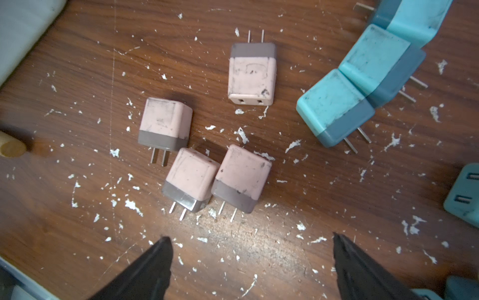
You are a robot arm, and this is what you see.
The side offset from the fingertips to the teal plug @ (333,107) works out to 68 millimetres to the right.
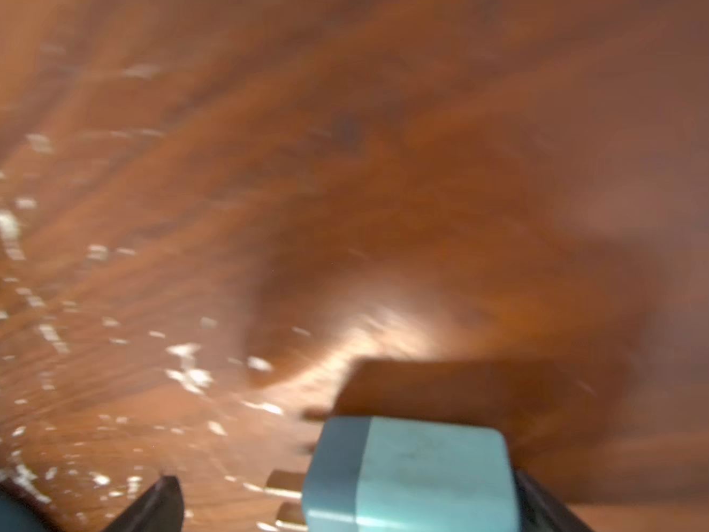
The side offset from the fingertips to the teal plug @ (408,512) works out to 17 millimetres to the right.
